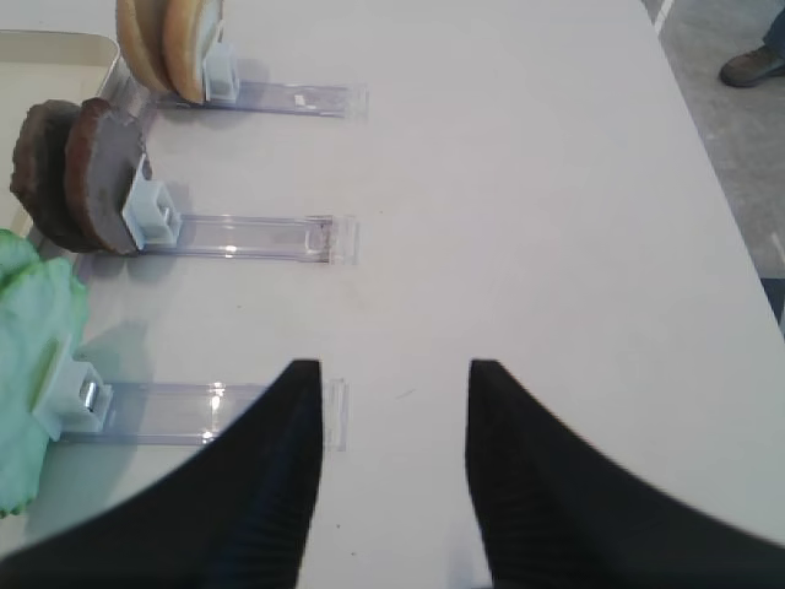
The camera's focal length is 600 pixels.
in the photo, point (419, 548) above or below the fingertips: below
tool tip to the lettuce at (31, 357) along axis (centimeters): 14.1
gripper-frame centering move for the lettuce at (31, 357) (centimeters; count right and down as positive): (-16.3, 6.0)
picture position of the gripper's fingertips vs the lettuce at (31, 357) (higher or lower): lower
